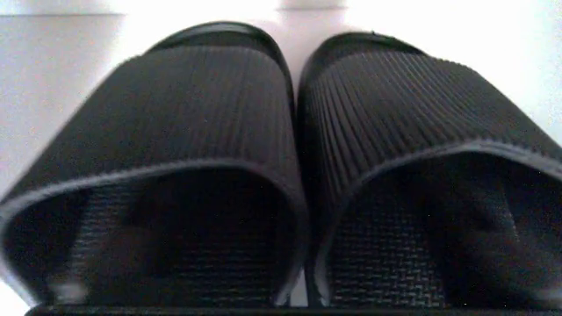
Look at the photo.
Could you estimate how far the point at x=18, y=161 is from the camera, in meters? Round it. 0.18m.
